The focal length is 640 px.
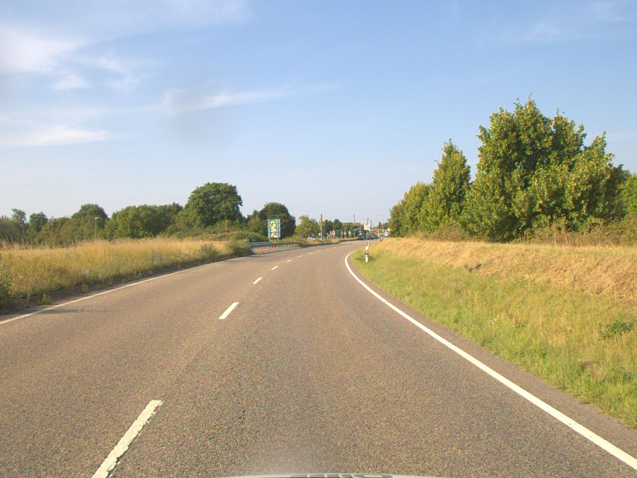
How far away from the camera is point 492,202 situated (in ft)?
76.3

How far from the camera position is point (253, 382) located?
675cm

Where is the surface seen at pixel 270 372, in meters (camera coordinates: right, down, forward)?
(-0.54, 1.44, 7.26)

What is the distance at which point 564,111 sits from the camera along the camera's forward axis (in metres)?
24.0

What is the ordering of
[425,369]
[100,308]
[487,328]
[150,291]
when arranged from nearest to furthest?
[425,369]
[487,328]
[100,308]
[150,291]

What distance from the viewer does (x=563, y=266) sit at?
39.7 feet

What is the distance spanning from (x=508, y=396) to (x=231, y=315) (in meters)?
6.98

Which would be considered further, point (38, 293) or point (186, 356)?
point (38, 293)

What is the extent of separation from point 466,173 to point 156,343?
32.6 meters

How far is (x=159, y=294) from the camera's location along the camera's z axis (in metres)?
16.5

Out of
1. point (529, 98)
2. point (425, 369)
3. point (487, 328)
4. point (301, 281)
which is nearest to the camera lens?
point (425, 369)

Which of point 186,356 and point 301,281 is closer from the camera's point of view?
point 186,356

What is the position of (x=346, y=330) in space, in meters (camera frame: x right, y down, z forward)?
(0.46, 1.44, 10.62)

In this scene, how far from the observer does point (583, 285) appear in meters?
10.6

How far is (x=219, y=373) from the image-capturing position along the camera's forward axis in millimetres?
7124

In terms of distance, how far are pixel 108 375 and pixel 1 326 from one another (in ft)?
14.8

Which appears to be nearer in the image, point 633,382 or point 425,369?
point 633,382

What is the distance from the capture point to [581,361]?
725 cm

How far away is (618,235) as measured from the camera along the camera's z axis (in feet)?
51.7

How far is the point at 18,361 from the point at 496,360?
19.3 ft

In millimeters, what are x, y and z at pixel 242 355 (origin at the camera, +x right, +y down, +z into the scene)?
(-981, 1431, 8258)

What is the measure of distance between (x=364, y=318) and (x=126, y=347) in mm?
4901

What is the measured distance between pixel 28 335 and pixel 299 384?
16.1ft
